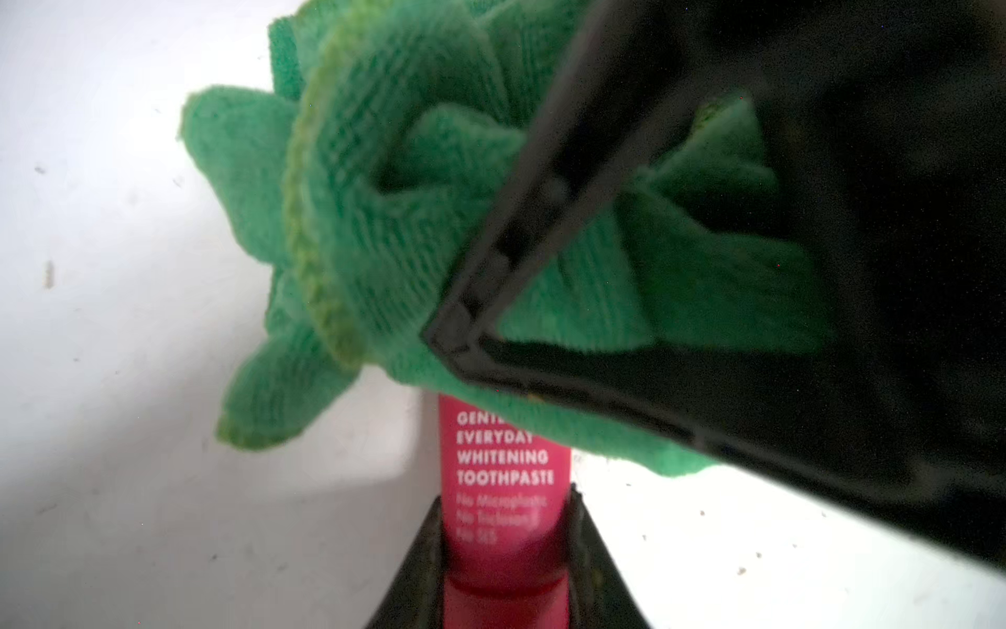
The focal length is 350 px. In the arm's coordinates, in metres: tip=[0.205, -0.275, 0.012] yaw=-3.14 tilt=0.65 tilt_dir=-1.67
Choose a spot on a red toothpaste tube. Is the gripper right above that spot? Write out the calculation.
Red toothpaste tube: at (504, 462)
Where the gripper would land: (501, 508)
Error right in the picture ≈ 0.000 m
Error up in the picture ≈ 0.014 m
Picture right, in the arm's axes = (cos(yaw), sin(yaw)) = (cos(-3.14), sin(-3.14)) = (-1.000, -0.002)
Picture up, in the arm's axes = (-sin(yaw), cos(yaw)) = (0.002, -1.000)
Move = error right · picture right + error up · picture up = 0.000 · (-1.000, -0.002) + 0.014 · (0.002, -1.000) = (0.000, -0.014) m
Goal = tip + move = (0.205, -0.275) + (0.000, -0.014) = (0.205, -0.289) m
Distance to move = √(0.000² + (-0.014)²) = 0.014 m
Lined up (within 0.02 m)? 0.014 < 0.02, so yes
